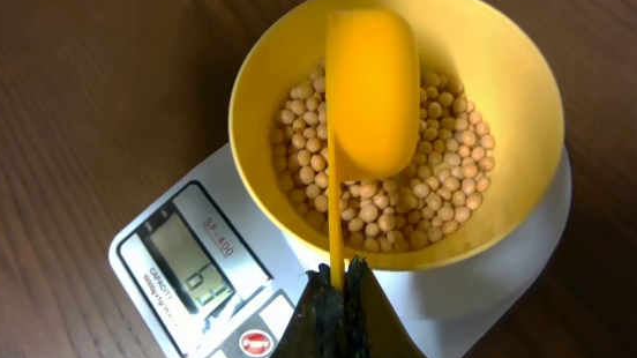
Does the camera see the yellow scoop at pixel (x=368, y=90) from a shorter distance than the beans at pixel (x=450, y=183)?

yes

From this vantage point, how far off is the scale at pixel (x=519, y=251)? Report lengths in cm. Leave out the unit.

15.8

What's the distance between the scale at pixel (x=519, y=251) and the yellow scoop at pixel (x=368, y=90)? Report lengths in cm. Leave out the unit.

10.0

